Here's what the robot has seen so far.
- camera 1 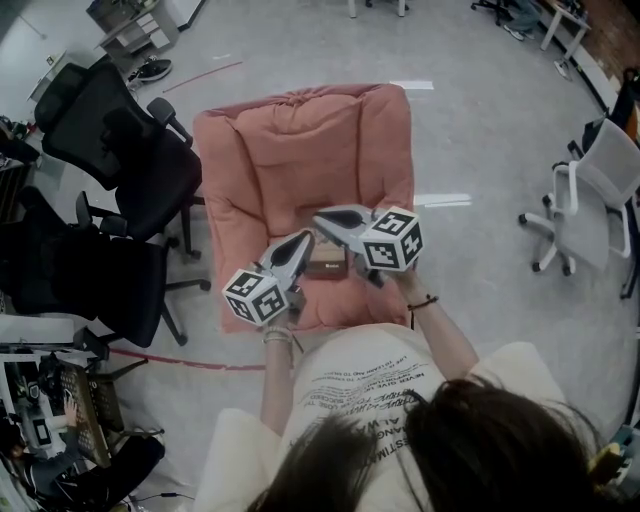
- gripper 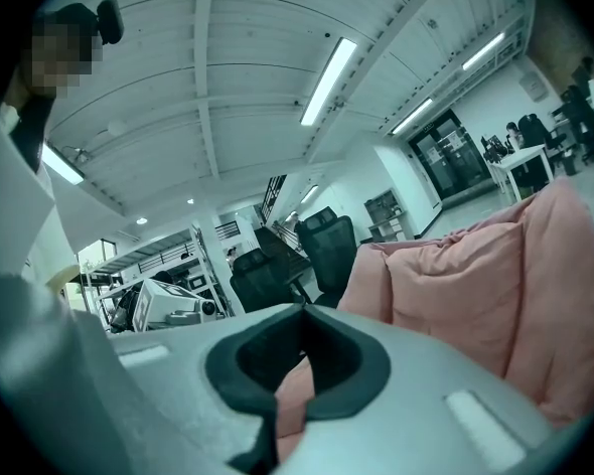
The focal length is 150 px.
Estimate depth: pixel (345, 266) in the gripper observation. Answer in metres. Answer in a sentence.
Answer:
Along the camera's viewing axis, pixel (345, 266) in the gripper observation is 1.29 m out.
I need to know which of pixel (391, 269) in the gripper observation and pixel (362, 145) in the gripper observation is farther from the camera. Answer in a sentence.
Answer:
As for pixel (391, 269) in the gripper observation and pixel (362, 145) in the gripper observation, the farther away is pixel (362, 145) in the gripper observation.
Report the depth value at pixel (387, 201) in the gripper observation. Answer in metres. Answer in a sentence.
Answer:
The image puts pixel (387, 201) in the gripper observation at a depth of 3.19 m.
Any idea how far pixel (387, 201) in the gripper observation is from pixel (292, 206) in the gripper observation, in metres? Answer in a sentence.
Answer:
Going straight from pixel (387, 201) in the gripper observation to pixel (292, 206) in the gripper observation covers 2.81 m.
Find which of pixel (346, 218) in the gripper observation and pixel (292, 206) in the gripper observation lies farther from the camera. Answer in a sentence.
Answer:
Comparing how far pixel (346, 218) in the gripper observation and pixel (292, 206) in the gripper observation are from the camera, the farther is pixel (292, 206) in the gripper observation.
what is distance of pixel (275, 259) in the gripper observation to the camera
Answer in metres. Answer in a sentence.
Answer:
Pixel (275, 259) in the gripper observation appears at a camera distance of 1.49 m.
